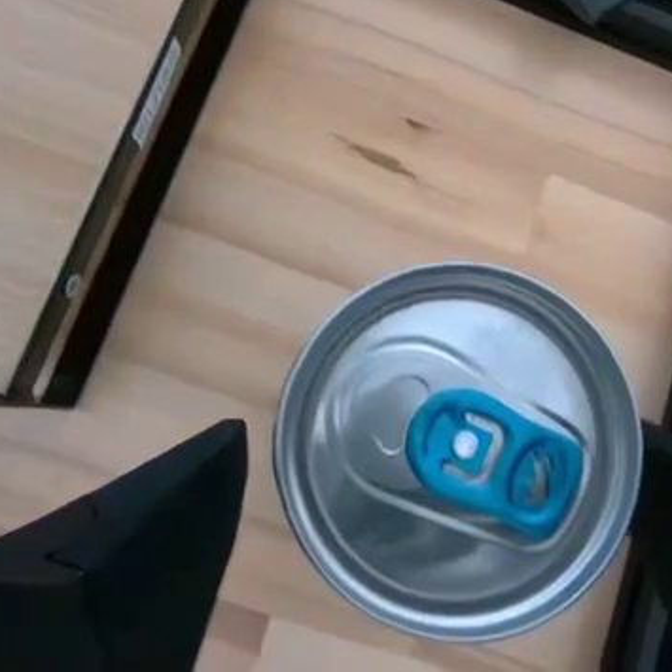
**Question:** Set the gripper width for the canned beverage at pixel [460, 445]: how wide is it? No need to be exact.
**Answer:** approximately 5 cm

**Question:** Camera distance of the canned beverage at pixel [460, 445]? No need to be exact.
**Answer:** approximately 9 cm

